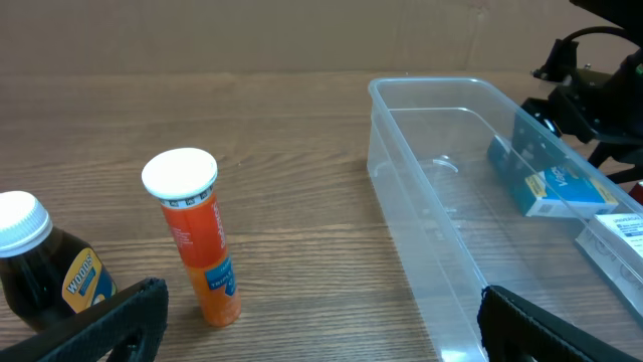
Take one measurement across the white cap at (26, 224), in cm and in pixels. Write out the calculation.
True size ≈ 3.0 cm
Endpoints: (26, 192), (26, 250)
Size in pixels = 250 - 192 = 58 px
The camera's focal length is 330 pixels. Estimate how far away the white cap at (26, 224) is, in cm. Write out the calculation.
Depth = focal length · true size / size in pixels = 330 · 3.0 / 58 = 17.1 cm
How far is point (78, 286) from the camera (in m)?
0.193
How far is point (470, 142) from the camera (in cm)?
36.0
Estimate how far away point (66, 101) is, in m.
0.467
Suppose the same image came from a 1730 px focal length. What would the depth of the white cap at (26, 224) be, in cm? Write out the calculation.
Depth = focal length · true size / size in pixels = 1730 · 3.0 / 58 = 89.5 cm
